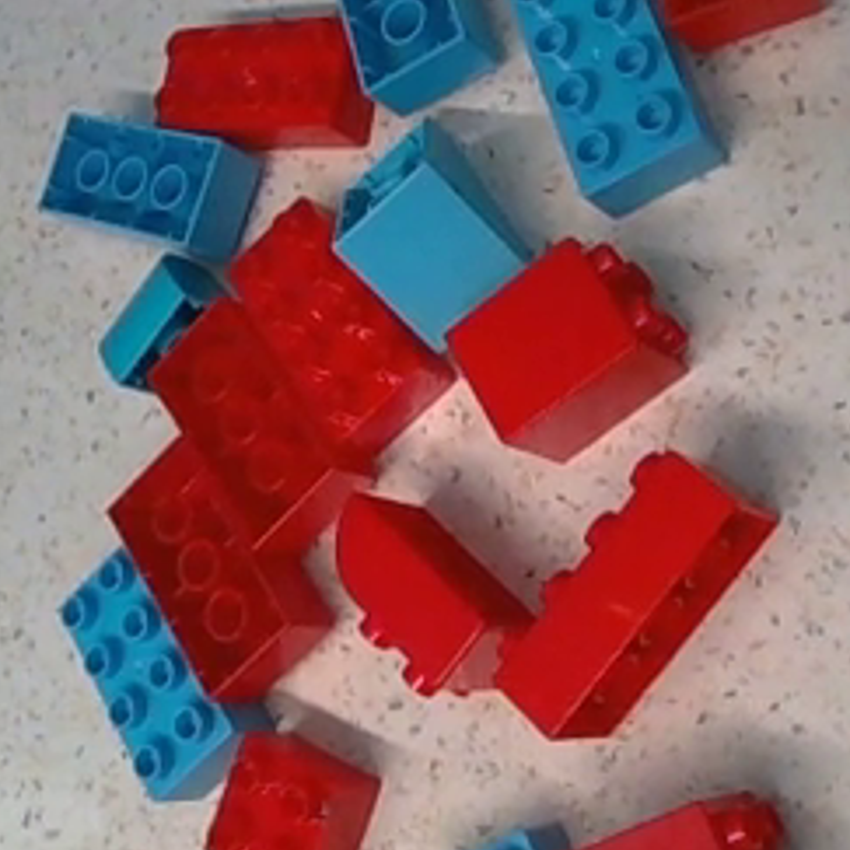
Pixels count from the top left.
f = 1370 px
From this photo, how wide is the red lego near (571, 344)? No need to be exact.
About 2in
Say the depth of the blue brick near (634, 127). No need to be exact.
About 12in
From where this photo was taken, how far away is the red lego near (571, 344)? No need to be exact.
About 12in
